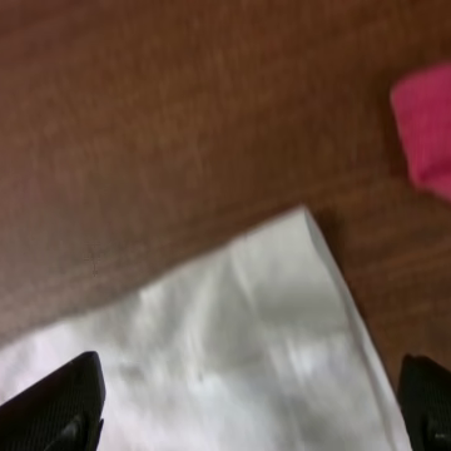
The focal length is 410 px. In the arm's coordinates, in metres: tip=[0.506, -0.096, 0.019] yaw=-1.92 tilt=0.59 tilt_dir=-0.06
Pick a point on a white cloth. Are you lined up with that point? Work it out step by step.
White cloth: pixel (243, 370)
Spot straight below the gripper: (278, 352)
Offset right in the picture ≈ -0.012 m
Offset up in the picture ≈ -0.006 m
Picture right, in the arm's axes = (cos(yaw), sin(yaw)) = (cos(-1.92), sin(-1.92)) = (-0.342, -0.940)
Picture up, in the arm's axes = (-sin(yaw), cos(yaw)) = (0.940, -0.342)
Move = offset right * picture right + offset up * picture up = -0.012 * (-0.342, -0.940) + (-0.006) * (0.940, -0.342) = (-0.002, 0.013) m
Goal = tip + move = (0.506, -0.096) + (-0.002, 0.013) = (0.504, -0.083) m
Length of the move = sqrt((-0.002)^2 + 0.013^2) = 0.013 m
Lined up (within 0.02 m)? 0.013 < 0.02, so yes
